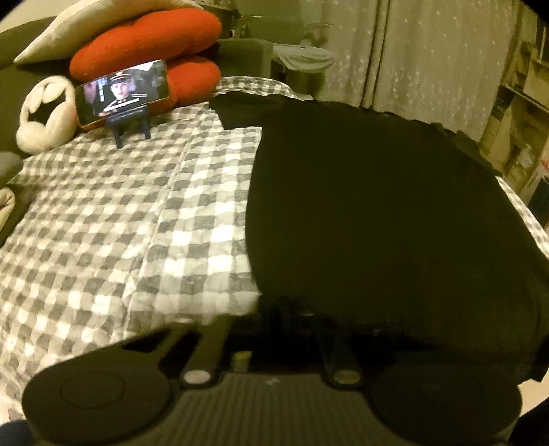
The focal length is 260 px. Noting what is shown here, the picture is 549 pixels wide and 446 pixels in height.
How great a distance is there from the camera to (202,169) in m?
0.281

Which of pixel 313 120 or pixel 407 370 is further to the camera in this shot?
pixel 313 120

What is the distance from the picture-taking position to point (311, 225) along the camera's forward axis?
0.726 ft

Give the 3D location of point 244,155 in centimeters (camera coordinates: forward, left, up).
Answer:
(29.9, 3.2, 10.5)

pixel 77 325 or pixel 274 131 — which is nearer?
pixel 77 325

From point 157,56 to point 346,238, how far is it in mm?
503

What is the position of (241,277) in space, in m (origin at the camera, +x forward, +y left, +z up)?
(0.182, 0.021, -0.026)

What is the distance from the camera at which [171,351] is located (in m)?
0.076

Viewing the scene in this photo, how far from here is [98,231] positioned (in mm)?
233

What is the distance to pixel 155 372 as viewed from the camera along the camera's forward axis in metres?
0.063

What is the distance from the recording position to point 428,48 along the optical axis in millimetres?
1236

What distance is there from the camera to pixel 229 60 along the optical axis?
59.5 centimetres

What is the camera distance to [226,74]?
2.056ft

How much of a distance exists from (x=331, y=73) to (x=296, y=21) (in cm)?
49.7

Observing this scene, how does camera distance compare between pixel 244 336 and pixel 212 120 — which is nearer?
pixel 244 336

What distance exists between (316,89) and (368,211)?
186.3 centimetres

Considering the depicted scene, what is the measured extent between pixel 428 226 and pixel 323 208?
117 millimetres
